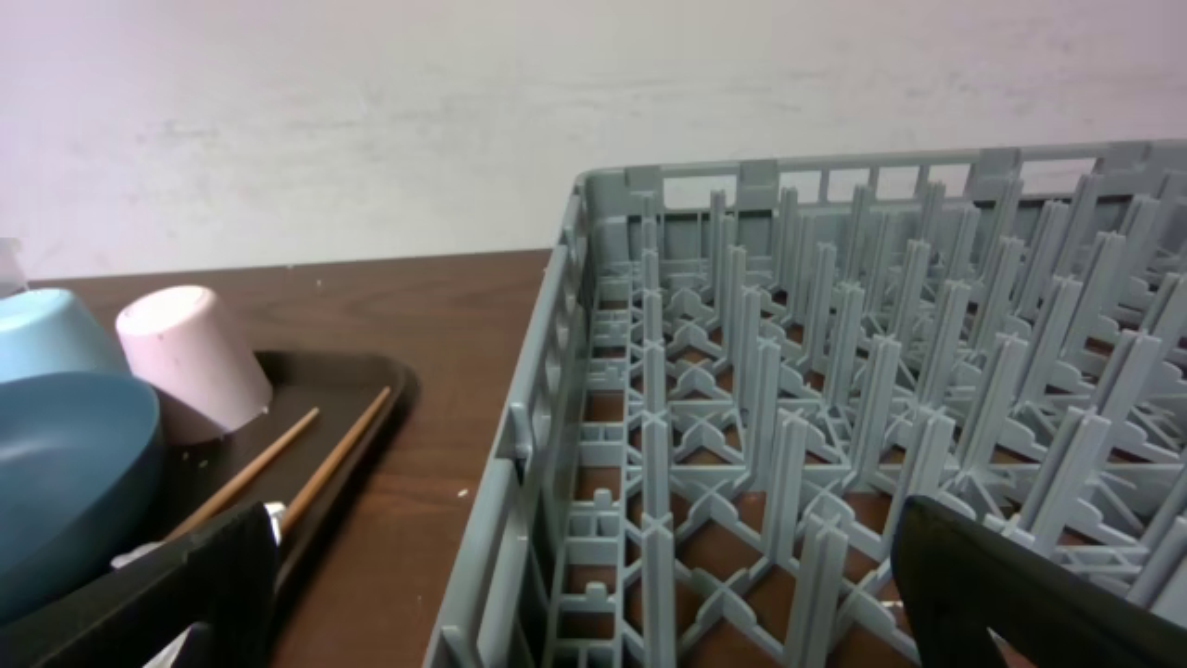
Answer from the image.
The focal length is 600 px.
[request] Find the distance between the wooden chopsticks and the camera.
[reply] The distance from the camera to the wooden chopsticks is 35.3 centimeters.
[request] Along its longest axis, how long is the small white cup?
[reply] The maximum extent of the small white cup is roughly 10.1 centimeters.
[request] How much distance separates the camera from the small white cup?
[reply] The camera sees the small white cup at a depth of 35.4 centimeters.
